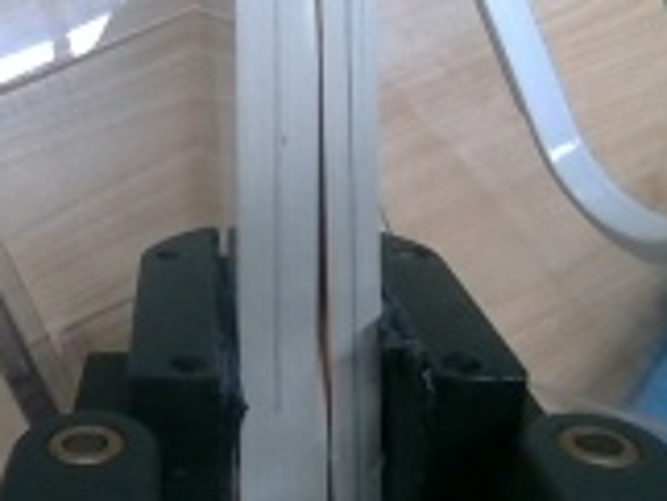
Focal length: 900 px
Operator: Depth estimate for pixel 350,80, please. Say it as you would aloud.
Robot: nine centimetres
Operator: Which one is deeper in the image, pixel 147,60 or pixel 283,354?
Robot: pixel 147,60
Operator: Which is farther out, pixel 341,325 or pixel 159,118?
Robot: pixel 159,118
Operator: Guess how far pixel 656,296 is from the lens. Say it as you would aloud.
Robot: twenty-five centimetres
Operator: Give the depth of pixel 507,428 relative to the camera. Say it as you would aloud.
Robot: eight centimetres
Operator: Using depth, how far is pixel 283,354 from pixel 147,60? Say it as you would aloud.
Robot: fourteen centimetres
Operator: Straight-line distance, pixel 159,118 to pixel 507,428? Say it as you would aloud.
Robot: fifteen centimetres
